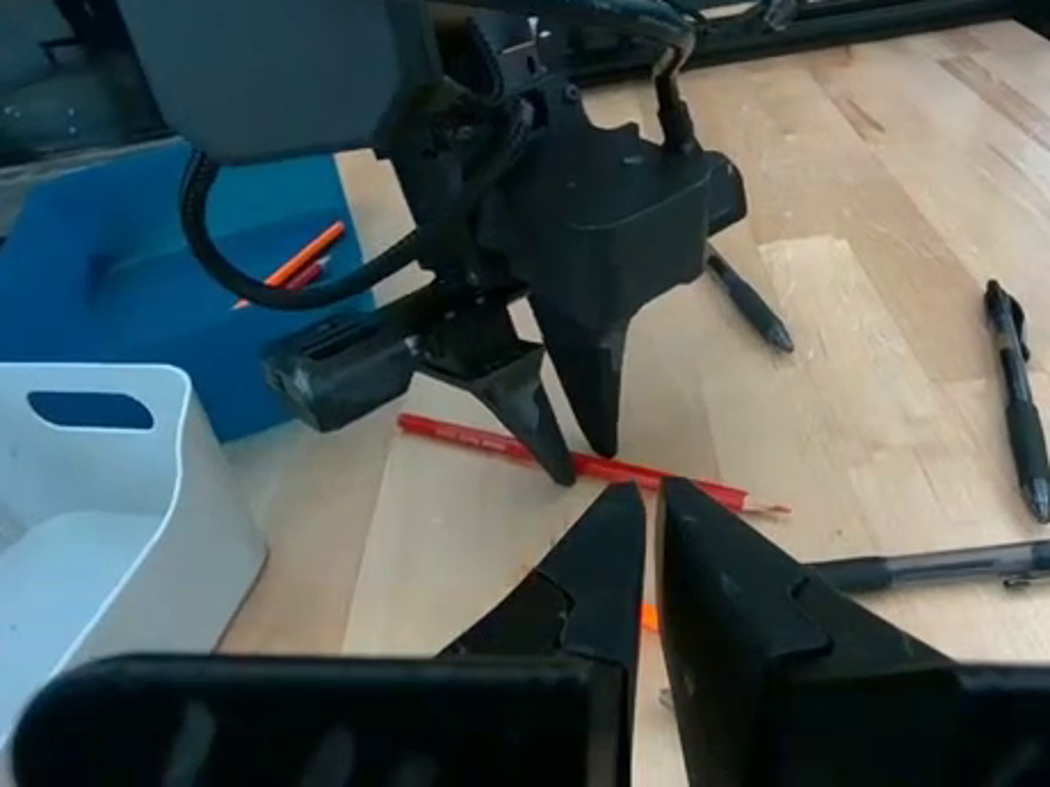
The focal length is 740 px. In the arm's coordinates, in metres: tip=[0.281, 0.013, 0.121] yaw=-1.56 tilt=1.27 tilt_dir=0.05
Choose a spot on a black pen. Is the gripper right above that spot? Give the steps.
Black pen: pixel (1003, 309)
Spot straight below the gripper: below the picture
Offset right in the picture ~ 0.161 m
Offset up in the picture ~ 0.203 m
Picture right, in the arm's axes = (cos(yaw), sin(yaw)) = (cos(-1.56), sin(-1.56)) = (0.011, -1.000)
Picture up, in the arm's axes = (-sin(yaw), cos(yaw)) = (1.000, 0.011)
Move = offset right * picture right + offset up * picture up = 0.161 * (0.011, -1.000) + 0.203 * (1.000, 0.011) = (0.205, -0.159) m
Target = tip + move = (0.281, 0.013) + (0.205, -0.159) = (0.486, -0.146) m
Distance to move = sqrt(0.205**2 + (-0.159)**2) = 0.259 m
Lined up (within 0.02 m)? 0.259 >= 0.02, so no
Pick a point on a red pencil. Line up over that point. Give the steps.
Red pencil: pixel (425, 429)
Spot straight below the gripper: below the picture
Offset right in the picture ~ -0.100 m
Offset up in the picture ~ 0.176 m
Picture right, in the arm's axes = (cos(yaw), sin(yaw)) = (cos(-1.56), sin(-1.56)) = (0.011, -1.000)
Picture up, in the arm's axes = (-sin(yaw), cos(yaw)) = (1.000, 0.011)
Move = offset right * picture right + offset up * picture up = -0.100 * (0.011, -1.000) + 0.176 * (1.000, 0.011) = (0.175, 0.102) m
Target = tip + move = (0.281, 0.013) + (0.175, 0.102) = (0.456, 0.115) m
Distance to move = sqrt(0.175**2 + 0.102**2) = 0.203 m
Lined up before moving (within 0.02 m)? 0.203 >= 0.02, so no
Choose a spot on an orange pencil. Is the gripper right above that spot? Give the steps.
Orange pencil: pixel (293, 263)
Spot straight below the gripper: below the picture
Offset right in the picture ~ -0.207 m
Offset up in the picture ~ 0.332 m
Picture right, in the arm's axes = (cos(yaw), sin(yaw)) = (cos(-1.56), sin(-1.56)) = (0.011, -1.000)
Picture up, in the arm's axes = (-sin(yaw), cos(yaw)) = (1.000, 0.011)
Move = offset right * picture right + offset up * picture up = -0.207 * (0.011, -1.000) + 0.332 * (1.000, 0.011) = (0.330, 0.211) m
Target = tip + move = (0.281, 0.013) + (0.330, 0.211) = (0.611, 0.224) m
Distance to move = sqrt(0.330**2 + 0.211**2) = 0.392 m
Lined up (within 0.02 m)? 0.392 >= 0.02, so no
